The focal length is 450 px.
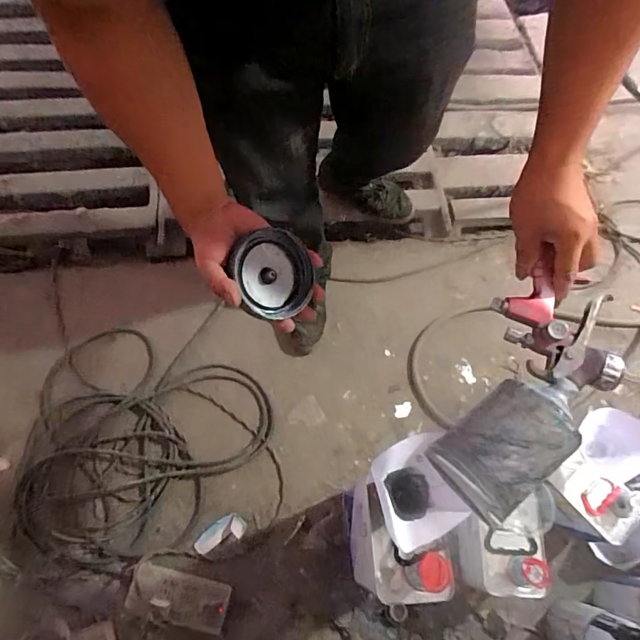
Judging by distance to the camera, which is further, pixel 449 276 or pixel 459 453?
pixel 449 276

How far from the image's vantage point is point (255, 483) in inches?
36.91

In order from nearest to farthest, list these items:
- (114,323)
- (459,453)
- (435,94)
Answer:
(459,453), (435,94), (114,323)

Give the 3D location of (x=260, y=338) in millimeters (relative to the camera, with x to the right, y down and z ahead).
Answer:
(-139, 43, 1055)

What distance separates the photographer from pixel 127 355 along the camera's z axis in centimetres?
104.6

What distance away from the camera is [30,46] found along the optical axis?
1611 mm

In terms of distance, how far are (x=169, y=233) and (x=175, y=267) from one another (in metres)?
0.087

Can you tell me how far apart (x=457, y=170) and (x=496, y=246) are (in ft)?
0.808

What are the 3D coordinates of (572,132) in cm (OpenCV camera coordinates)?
(22.6, -16.7, 40.4)

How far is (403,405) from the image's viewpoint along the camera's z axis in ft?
3.392

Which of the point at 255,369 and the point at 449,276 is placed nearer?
the point at 255,369

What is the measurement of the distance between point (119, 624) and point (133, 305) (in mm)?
661

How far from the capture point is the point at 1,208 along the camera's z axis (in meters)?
1.182

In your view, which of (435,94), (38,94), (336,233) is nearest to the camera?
(435,94)

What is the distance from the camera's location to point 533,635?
2.860 ft

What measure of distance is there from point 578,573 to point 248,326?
0.901 m

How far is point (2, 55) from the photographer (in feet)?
5.024

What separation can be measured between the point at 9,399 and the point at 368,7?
104.7cm

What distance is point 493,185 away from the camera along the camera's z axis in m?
1.273

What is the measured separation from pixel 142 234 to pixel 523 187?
3.220 feet

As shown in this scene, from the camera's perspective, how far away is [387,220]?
1.164 meters

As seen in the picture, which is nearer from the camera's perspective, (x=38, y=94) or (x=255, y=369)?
(x=255, y=369)

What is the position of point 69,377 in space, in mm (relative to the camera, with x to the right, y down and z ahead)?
(-557, 128, 1004)
